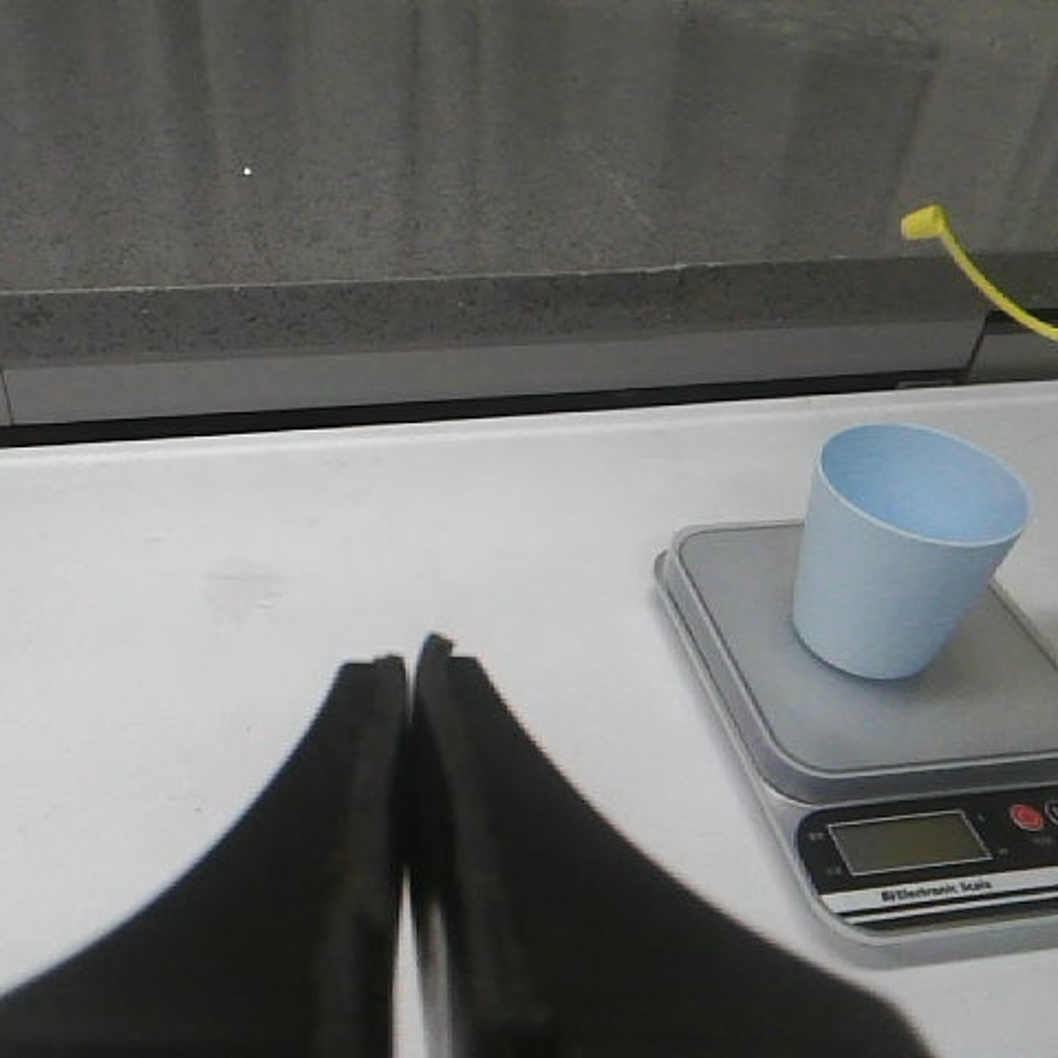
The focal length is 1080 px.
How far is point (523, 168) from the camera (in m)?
0.71
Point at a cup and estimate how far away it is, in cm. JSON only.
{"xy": [918, 512], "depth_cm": 43.8}
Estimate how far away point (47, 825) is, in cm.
41.1
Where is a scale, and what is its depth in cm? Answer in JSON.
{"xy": [937, 803], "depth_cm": 41.0}
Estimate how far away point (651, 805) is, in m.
0.43
